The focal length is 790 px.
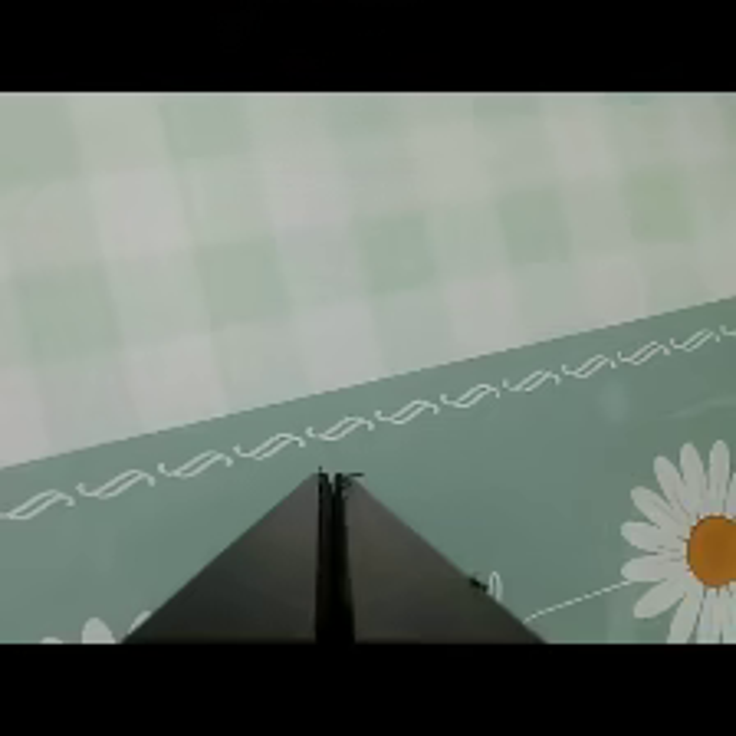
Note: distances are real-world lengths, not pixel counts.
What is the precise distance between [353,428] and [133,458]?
0.10m

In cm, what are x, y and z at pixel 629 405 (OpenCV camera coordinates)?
(15.4, 1.3, 42.5)

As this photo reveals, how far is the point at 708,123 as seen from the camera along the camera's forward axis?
456mm

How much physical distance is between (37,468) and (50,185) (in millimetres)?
125

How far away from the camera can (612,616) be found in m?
0.41

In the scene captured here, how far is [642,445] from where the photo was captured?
0.42 metres

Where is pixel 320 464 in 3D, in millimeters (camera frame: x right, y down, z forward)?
(-11, 40, 373)

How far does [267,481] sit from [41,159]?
0.18 metres

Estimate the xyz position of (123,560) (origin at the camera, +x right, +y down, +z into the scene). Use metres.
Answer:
(-0.096, 0.078, 0.344)

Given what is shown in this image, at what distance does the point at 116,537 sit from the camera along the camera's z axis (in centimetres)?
34.5

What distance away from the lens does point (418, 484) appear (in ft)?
1.27

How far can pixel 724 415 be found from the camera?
442 millimetres

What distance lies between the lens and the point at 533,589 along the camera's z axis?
1.308ft

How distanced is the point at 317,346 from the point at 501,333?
98 mm

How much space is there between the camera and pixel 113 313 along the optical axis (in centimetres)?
35.2

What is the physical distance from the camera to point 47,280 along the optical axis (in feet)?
1.13

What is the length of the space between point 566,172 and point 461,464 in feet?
0.56

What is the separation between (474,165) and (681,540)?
9.04 inches
